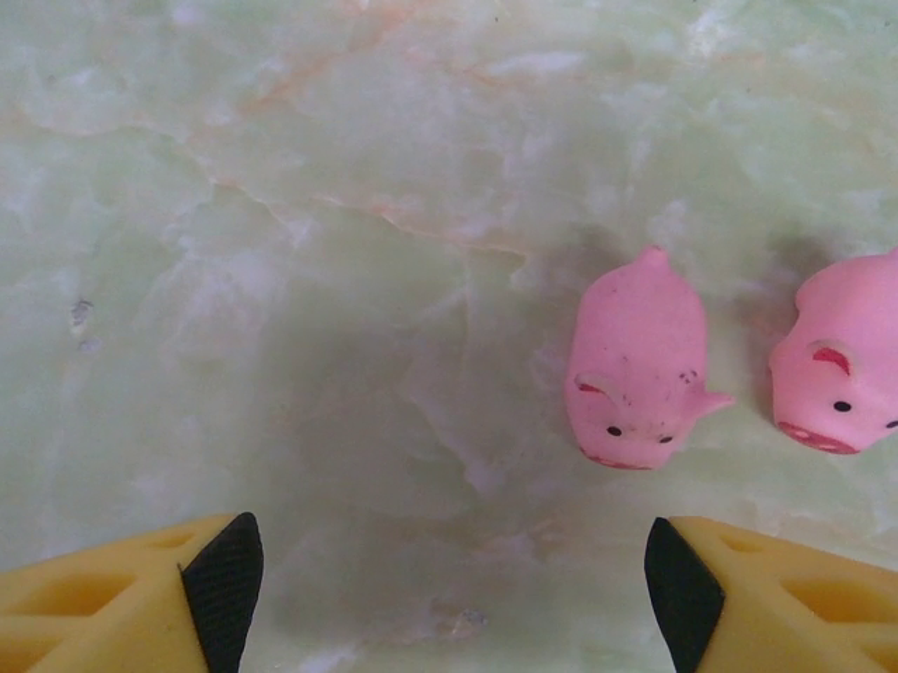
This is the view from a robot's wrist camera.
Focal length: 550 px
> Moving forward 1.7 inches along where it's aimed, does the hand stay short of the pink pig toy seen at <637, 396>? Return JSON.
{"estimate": false}
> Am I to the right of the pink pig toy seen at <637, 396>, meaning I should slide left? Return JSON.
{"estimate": false}
